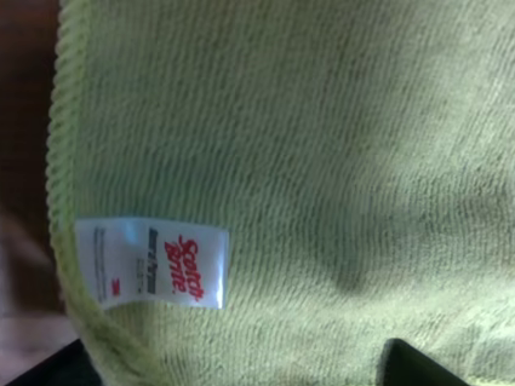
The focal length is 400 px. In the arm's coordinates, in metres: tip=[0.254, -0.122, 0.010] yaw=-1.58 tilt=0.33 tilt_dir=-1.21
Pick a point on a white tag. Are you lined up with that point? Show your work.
White tag: pixel (150, 259)
Going straight down, the gripper lands at: (215, 315)
Error right in the picture ≈ -0.017 m
Error up in the picture ≈ 0.021 m
Picture right, in the arm's axes = (cos(yaw), sin(yaw)) = (cos(-1.58), sin(-1.58)) = (-0.009, -1.000)
Picture up, in the arm's axes = (-sin(yaw), cos(yaw)) = (1.000, -0.009)
Move = error right × picture right + error up × picture up = -0.017 × (-0.009, -1.000) + 0.021 × (1.000, -0.009) = (0.021, 0.017) m
New position = tip + move = (0.254, -0.122) + (0.021, 0.017) = (0.275, -0.105) m
Distance to move = √(0.021² + 0.017²) = 0.027 m
Lined up (within 0.02 m)? 0.027 ≥ 0.02, so no
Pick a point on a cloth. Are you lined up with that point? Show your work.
Cloth: pixel (384, 133)
Going straight down, the gripper lands at: (215, 315)
Error right in the picture ≈ 0.049 m
Error up in the picture ≈ 0.049 m
Picture right, in the arm's axes = (cos(yaw), sin(yaw)) = (cos(-1.58), sin(-1.58)) = (-0.009, -1.000)
Picture up, in the arm's axes = (-sin(yaw), cos(yaw)) = (1.000, -0.009)
Move = error right × picture right + error up × picture up = 0.049 × (-0.009, -1.000) + 0.049 × (1.000, -0.009) = (0.049, -0.049) m
New position = tip + move = (0.254, -0.122) + (0.049, -0.049) = (0.303, -0.171) m
Distance to move = √(0.049² + (-0.049)²) = 0.069 m
Lined up (within 0.02 m)? 0.069 ≥ 0.02, so no
